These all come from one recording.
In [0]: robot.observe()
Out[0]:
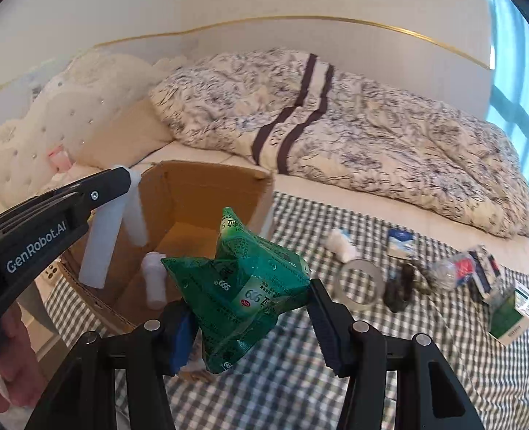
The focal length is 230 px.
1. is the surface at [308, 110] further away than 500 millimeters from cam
Yes
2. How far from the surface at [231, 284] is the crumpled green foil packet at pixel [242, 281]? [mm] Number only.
5
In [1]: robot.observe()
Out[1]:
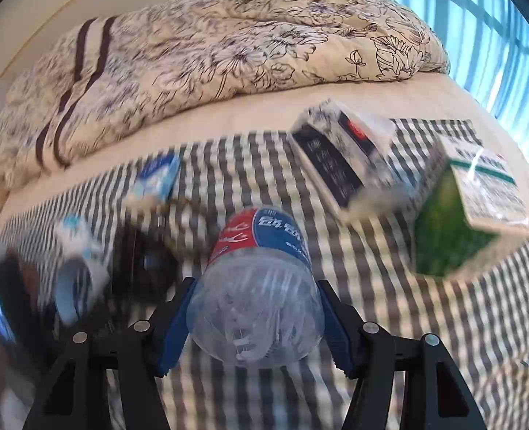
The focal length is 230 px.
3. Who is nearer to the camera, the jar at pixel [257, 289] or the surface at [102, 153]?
jar at pixel [257, 289]
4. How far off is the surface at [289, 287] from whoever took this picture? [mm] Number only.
87
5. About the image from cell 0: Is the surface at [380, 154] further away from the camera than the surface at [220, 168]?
Yes
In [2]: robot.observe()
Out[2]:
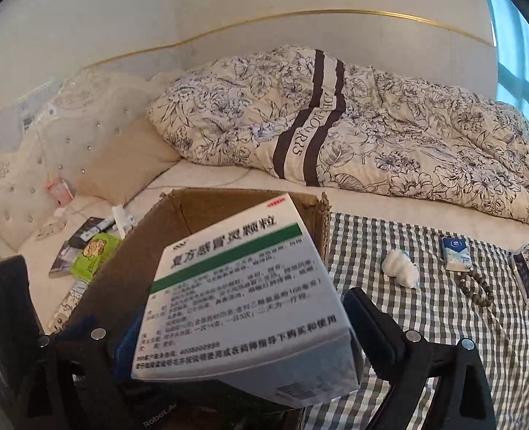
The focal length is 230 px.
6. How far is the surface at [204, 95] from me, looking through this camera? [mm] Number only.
675
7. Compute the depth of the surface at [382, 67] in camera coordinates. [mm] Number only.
813
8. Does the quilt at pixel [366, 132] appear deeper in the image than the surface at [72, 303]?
Yes
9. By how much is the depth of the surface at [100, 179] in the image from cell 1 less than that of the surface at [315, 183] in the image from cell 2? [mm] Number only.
248
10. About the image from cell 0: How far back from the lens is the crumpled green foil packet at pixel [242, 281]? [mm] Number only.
89
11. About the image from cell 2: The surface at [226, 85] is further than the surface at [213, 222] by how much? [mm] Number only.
388
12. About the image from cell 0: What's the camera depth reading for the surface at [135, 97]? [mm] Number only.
971
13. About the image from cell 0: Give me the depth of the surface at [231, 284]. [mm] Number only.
89
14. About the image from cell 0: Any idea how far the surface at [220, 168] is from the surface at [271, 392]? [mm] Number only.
321
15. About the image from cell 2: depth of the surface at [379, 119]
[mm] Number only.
613
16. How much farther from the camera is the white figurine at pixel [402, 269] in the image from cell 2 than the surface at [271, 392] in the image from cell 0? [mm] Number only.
62
